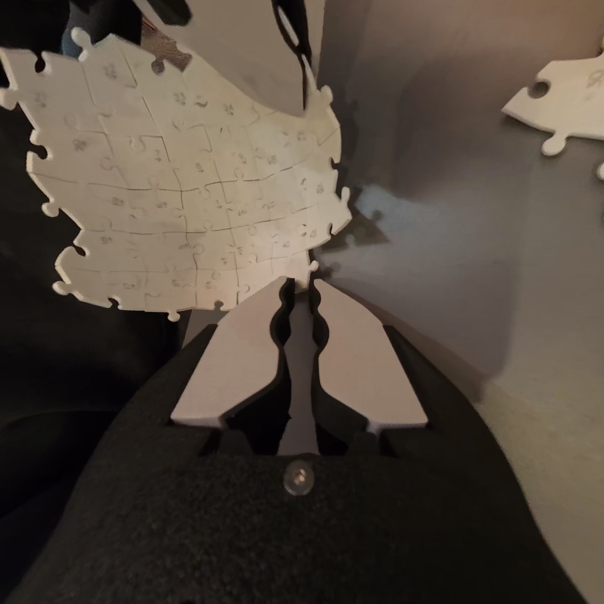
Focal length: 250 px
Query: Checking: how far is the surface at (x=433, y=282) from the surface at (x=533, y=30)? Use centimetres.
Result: Approx. 9.2 cm
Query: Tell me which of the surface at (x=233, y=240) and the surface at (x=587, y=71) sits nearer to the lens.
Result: The surface at (x=587, y=71)
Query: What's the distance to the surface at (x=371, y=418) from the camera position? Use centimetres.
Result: Approx. 6.4 cm
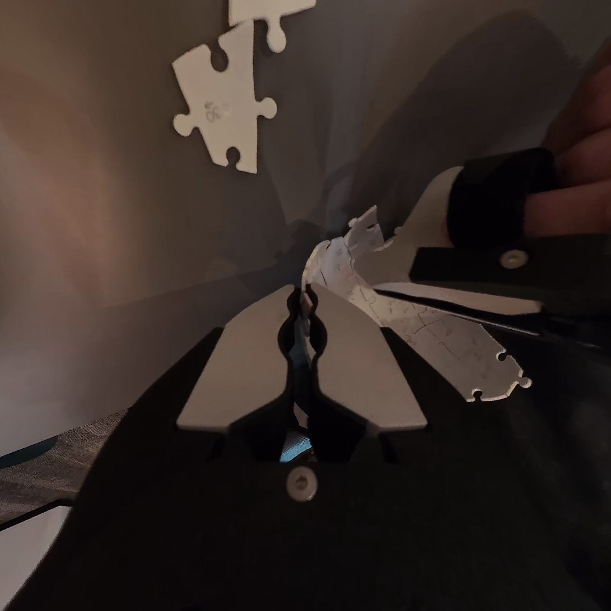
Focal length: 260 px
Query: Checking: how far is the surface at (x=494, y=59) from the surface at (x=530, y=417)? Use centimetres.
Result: Approx. 32.3 cm
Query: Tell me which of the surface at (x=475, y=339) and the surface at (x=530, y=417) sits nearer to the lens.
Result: The surface at (x=475, y=339)
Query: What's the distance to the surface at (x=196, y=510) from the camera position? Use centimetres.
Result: Approx. 4.5 cm
